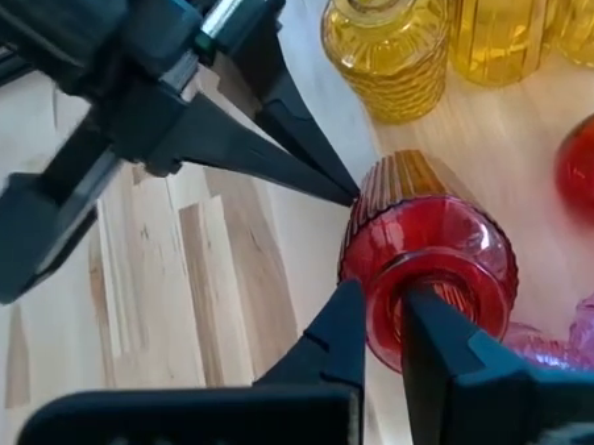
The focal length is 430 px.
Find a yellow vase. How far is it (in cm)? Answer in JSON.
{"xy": [386, 23], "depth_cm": 20.9}
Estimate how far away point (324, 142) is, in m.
0.163
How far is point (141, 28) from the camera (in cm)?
12.5
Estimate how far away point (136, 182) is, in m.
0.406
